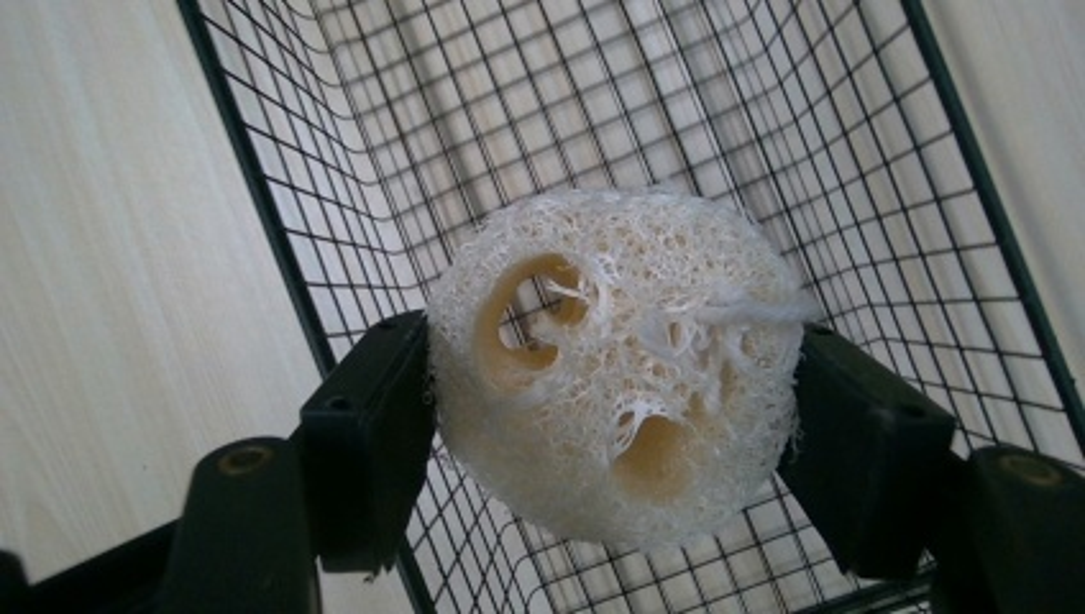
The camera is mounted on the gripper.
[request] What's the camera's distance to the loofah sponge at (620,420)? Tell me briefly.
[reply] The loofah sponge at (620,420) has a depth from the camera of 84mm.
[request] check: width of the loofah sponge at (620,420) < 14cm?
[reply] Yes
